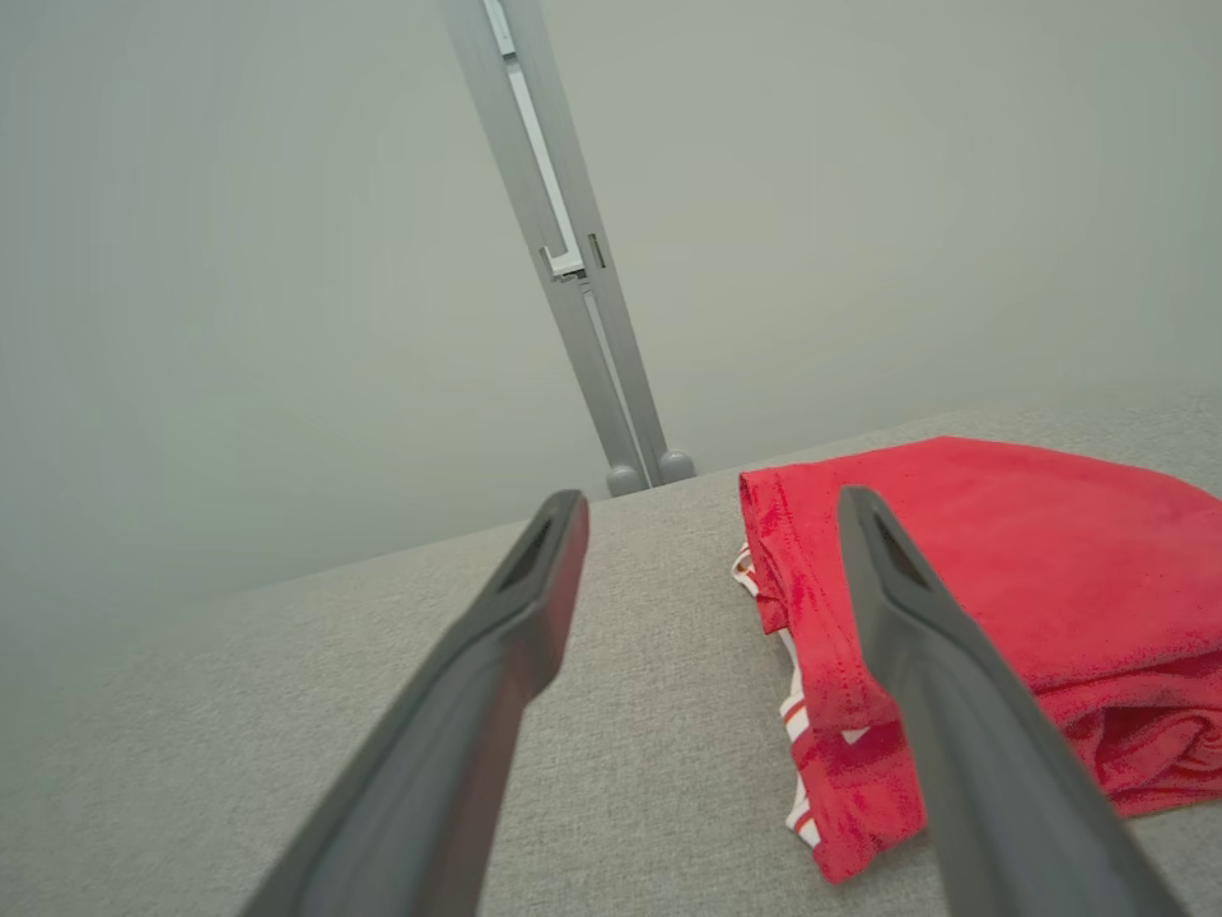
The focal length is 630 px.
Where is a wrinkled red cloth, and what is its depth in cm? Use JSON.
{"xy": [1192, 638], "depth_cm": 18.3}
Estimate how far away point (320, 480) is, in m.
0.730
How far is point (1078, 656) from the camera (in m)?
0.184
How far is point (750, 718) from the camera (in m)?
0.262
